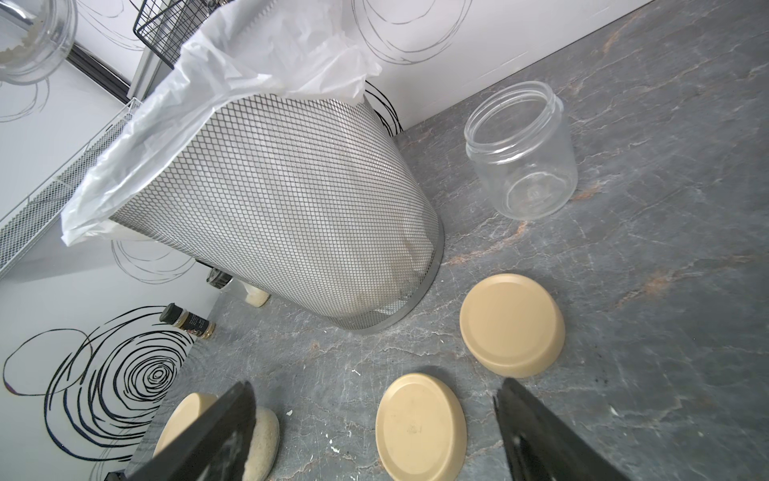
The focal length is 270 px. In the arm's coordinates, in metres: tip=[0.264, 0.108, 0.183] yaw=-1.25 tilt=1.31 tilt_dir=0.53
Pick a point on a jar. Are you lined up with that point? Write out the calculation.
Jar: pixel (508, 112)
Going straight down, the gripper lands at: (522, 461)
Error right in the image ≈ 0.100 m (measured parallel to the ground, though from here the point appears left of the landing spot)
Error up in the image ≈ 0.243 m
Image right, in the arm's axes = (cos(yaw), sin(yaw)) = (cos(-1.25), sin(-1.25)) = (0.315, -0.949)
Image up, in the arm's axes = (-sin(yaw), cos(yaw)) = (0.949, 0.315)
Move = error right × image right + error up × image up = 0.100 × (0.315, -0.949) + 0.243 × (0.949, 0.315) = (0.262, -0.018) m
Goal = tip + move = (0.264, 0.108) + (0.262, -0.018) = (0.526, 0.090) m
Length of the move = √(0.262² + (-0.018)²) = 0.263 m
Lined up (within 0.02 m)? 0.263 ≥ 0.02, so no
